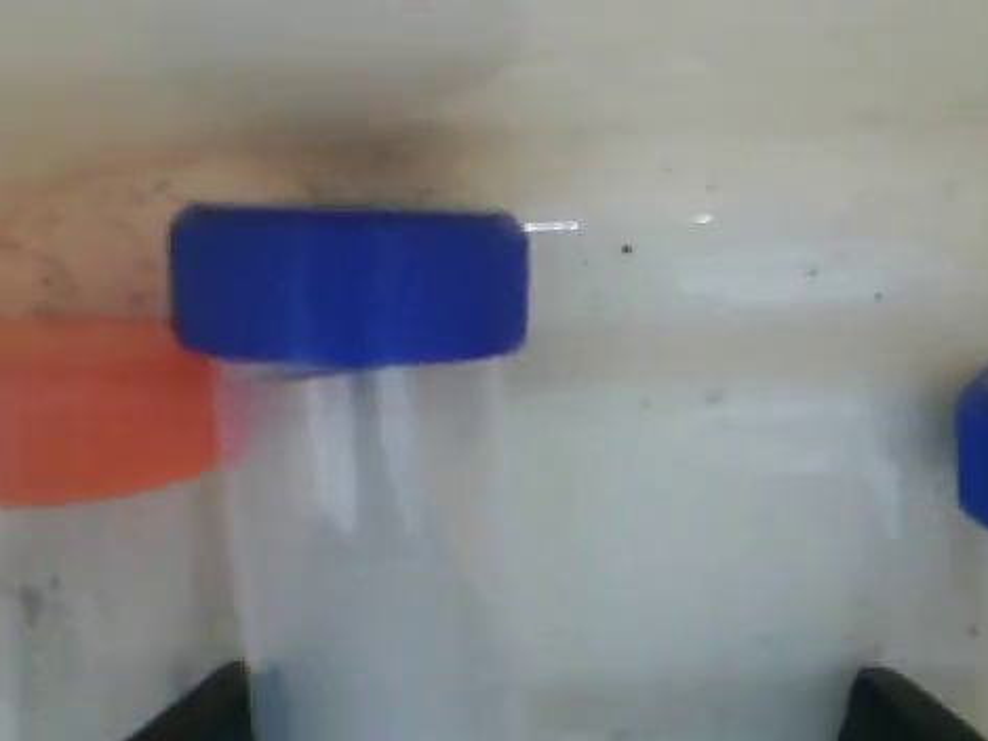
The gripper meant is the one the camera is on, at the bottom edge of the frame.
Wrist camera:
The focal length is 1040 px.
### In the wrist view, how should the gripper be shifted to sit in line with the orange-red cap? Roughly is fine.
left 5 centimeters; up 4 centimeters

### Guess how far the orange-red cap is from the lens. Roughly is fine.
9 centimeters

